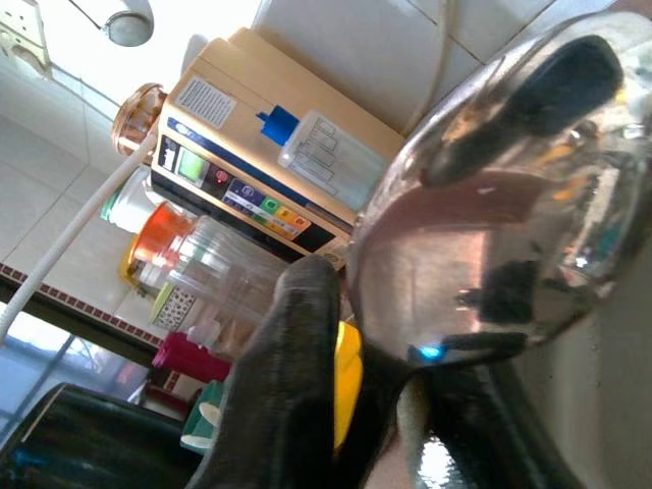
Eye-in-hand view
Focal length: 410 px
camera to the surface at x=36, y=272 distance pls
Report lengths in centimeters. about 43.3 centimeters
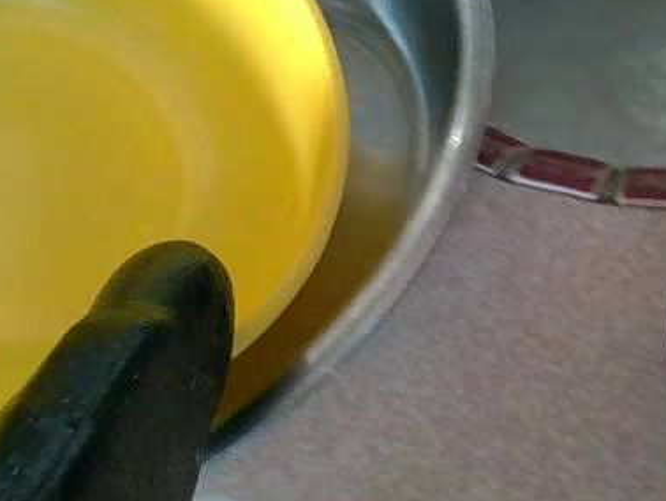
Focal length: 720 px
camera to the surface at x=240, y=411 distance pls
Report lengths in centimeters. about 11.8 centimeters
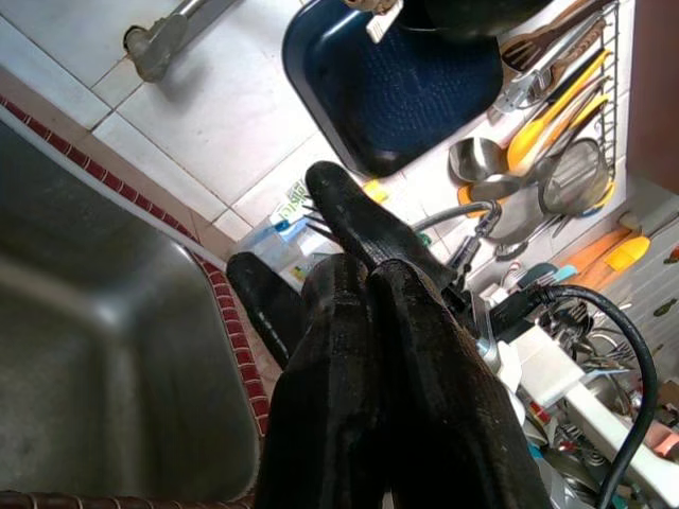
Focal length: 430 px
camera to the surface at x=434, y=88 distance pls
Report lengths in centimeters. about 57.0 centimeters
